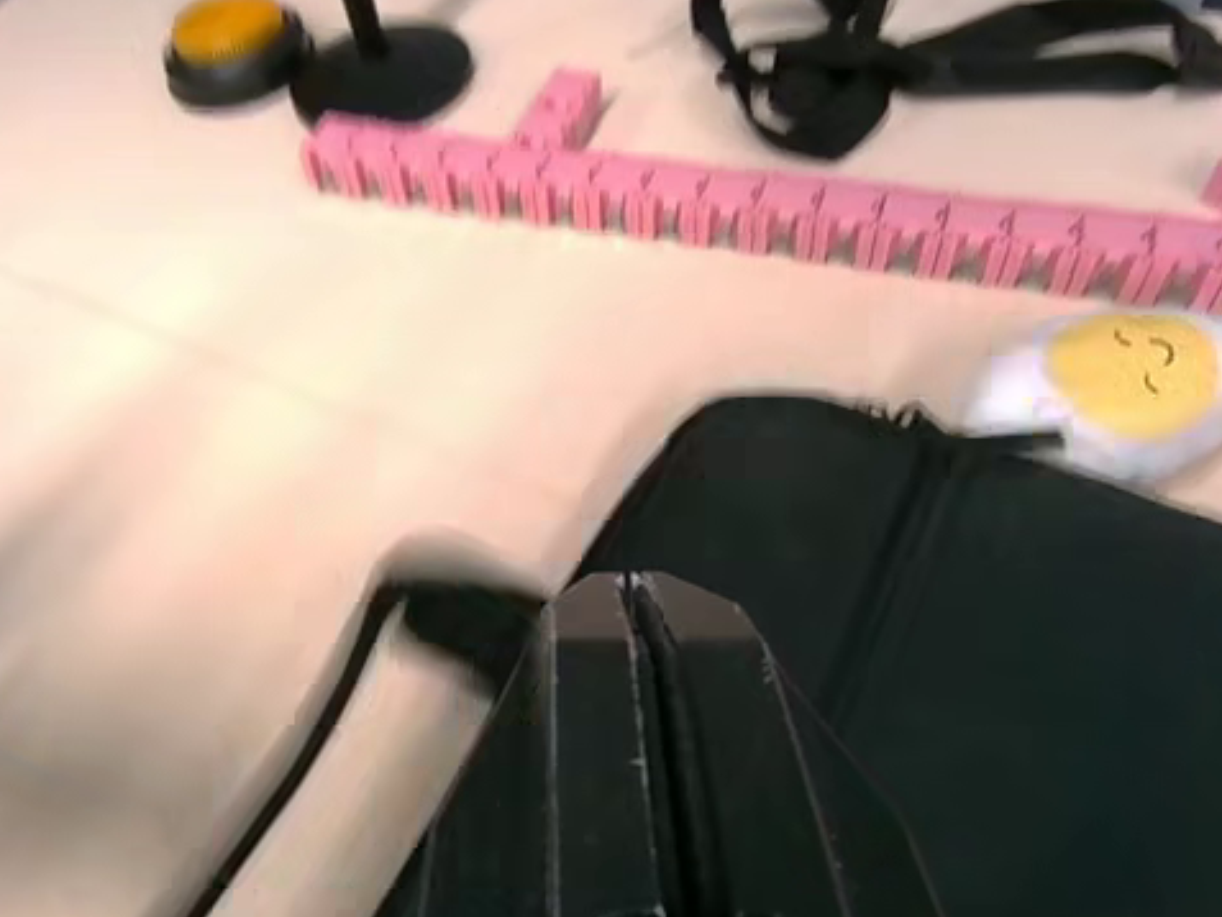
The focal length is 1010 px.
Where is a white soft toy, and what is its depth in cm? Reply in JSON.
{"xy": [1146, 390], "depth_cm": 31.7}
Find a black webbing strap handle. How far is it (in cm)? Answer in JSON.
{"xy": [828, 83], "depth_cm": 47.8}
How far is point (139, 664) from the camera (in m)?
0.341
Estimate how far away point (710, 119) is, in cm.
49.1
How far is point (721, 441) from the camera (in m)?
0.337
